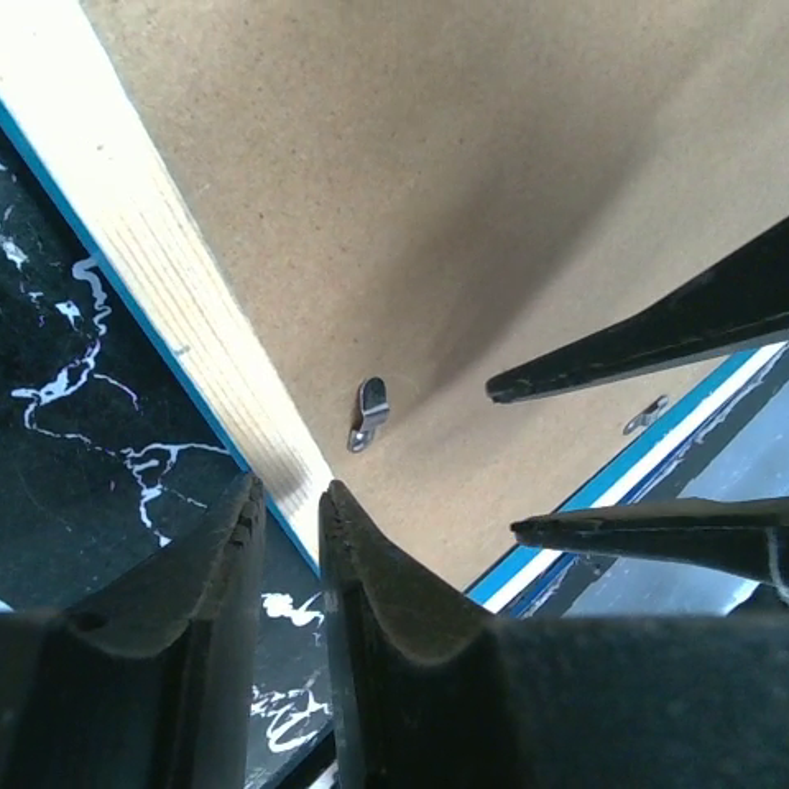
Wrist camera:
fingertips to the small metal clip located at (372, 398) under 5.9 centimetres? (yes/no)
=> Yes.
